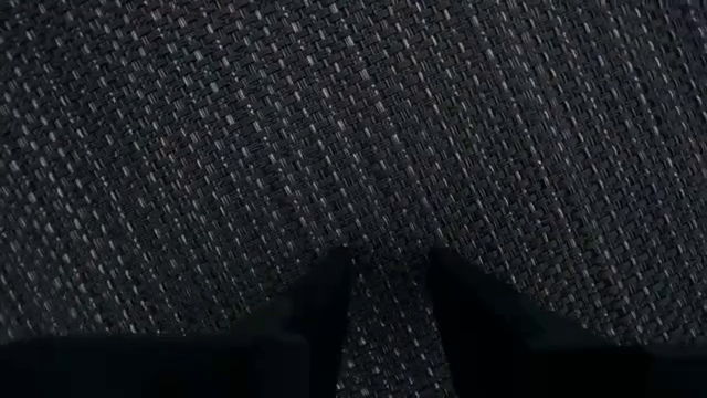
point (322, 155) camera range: 11 cm.
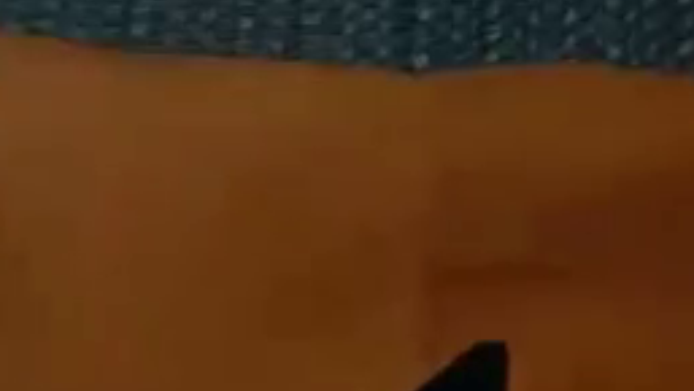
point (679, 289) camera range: 14 cm.
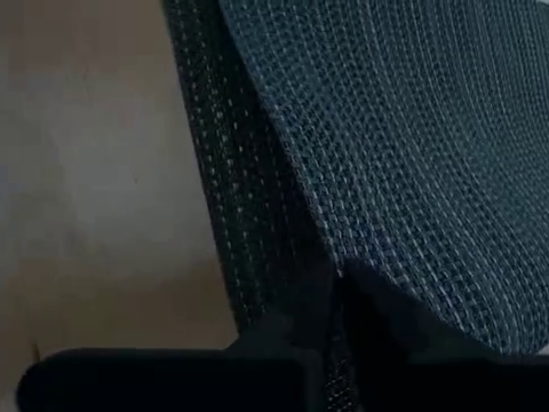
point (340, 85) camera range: 16 cm.
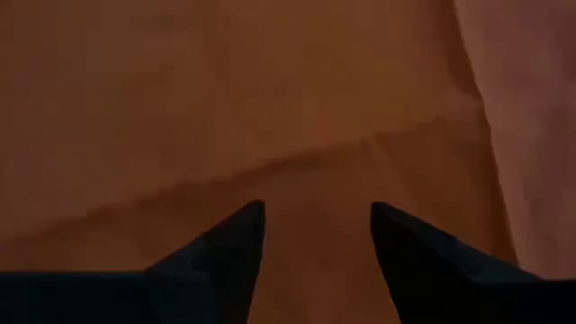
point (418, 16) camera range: 13 cm.
